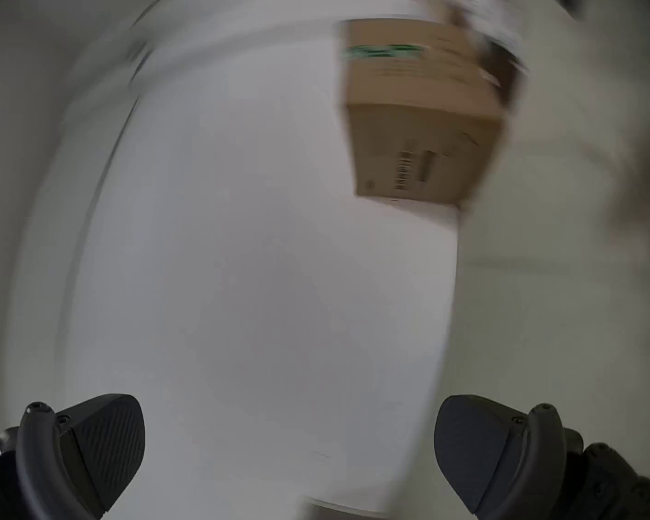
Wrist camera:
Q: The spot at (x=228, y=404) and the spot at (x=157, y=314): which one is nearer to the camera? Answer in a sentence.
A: The spot at (x=228, y=404) is nearer.
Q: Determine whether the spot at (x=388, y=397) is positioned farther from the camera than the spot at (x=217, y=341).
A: No.
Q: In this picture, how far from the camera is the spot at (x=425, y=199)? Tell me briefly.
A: Maybe 1.142 m.
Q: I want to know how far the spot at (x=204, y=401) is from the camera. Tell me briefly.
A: Approximately 1.107 m.
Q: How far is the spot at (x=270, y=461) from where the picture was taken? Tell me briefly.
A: Estimated at 0.997 m.
